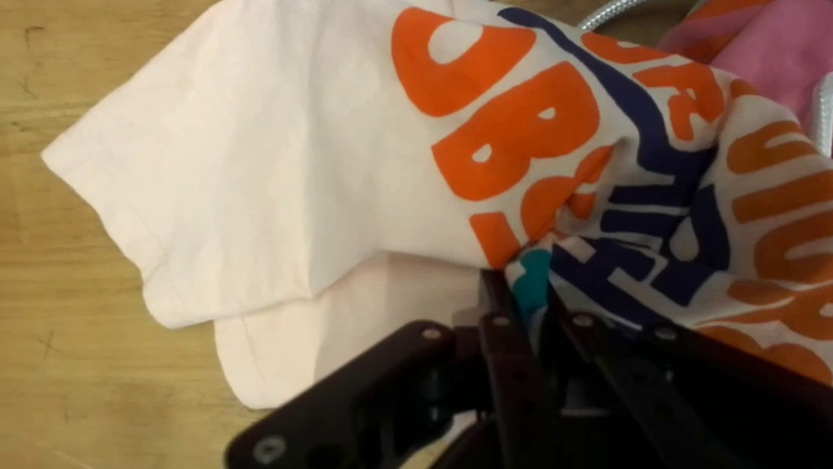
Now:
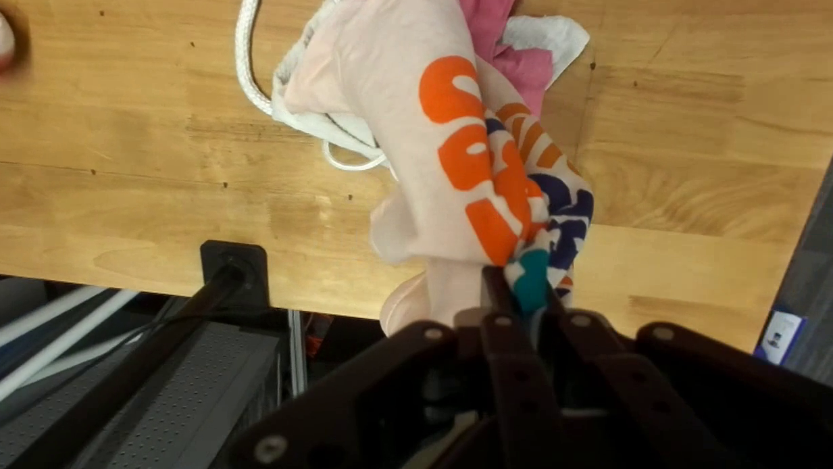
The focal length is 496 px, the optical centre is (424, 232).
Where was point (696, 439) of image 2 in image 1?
on the gripper
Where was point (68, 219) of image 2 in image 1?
out of view
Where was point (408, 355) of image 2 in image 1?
on the gripper
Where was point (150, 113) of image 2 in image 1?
[180, 386]
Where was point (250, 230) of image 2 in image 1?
out of view
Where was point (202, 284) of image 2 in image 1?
out of view
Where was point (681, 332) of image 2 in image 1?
on the gripper
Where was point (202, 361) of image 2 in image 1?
out of view
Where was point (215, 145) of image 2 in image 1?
hidden
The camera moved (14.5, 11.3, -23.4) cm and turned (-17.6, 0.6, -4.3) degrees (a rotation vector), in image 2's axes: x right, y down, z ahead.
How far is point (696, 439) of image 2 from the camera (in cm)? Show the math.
Same point in image 1: it moves with the camera, so can't triangulate
Estimated depth ≈ 7.8 cm
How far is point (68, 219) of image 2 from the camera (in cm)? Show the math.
Same point in image 1: out of view, so can't triangulate
Estimated depth ≈ 58.2 cm
